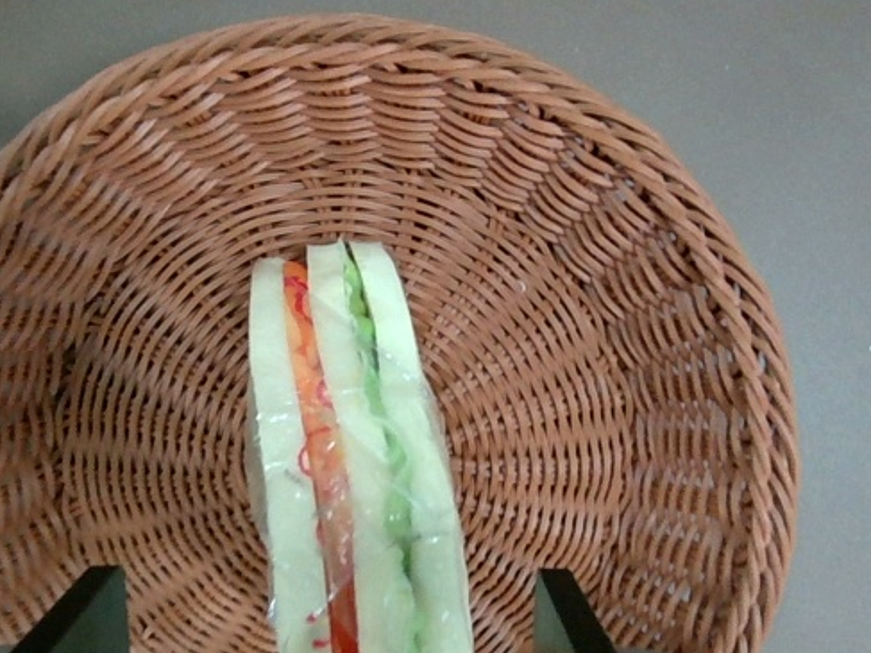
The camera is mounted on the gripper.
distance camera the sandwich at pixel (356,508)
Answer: 18 centimetres
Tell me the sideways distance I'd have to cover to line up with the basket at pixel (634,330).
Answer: Right: 10 centimetres
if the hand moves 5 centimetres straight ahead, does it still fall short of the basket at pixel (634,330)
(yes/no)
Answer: Yes
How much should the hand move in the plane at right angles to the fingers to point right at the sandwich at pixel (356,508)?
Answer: Right: 0 centimetres, up: 1 centimetre
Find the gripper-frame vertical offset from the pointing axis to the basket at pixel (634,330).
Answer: Up: 5 centimetres
